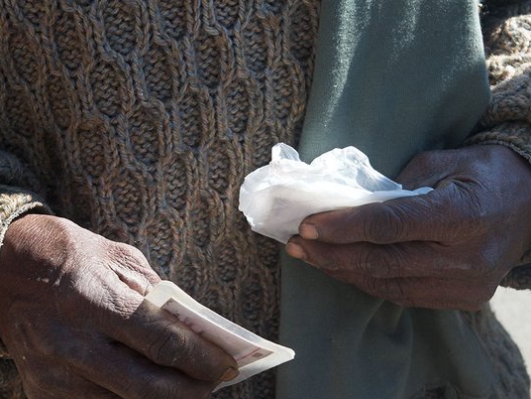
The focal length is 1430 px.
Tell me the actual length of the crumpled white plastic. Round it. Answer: 4 inches
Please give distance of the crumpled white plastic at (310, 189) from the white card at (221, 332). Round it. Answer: 4 inches
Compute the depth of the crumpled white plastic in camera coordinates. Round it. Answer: 32 inches
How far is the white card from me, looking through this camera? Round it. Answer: 30 inches
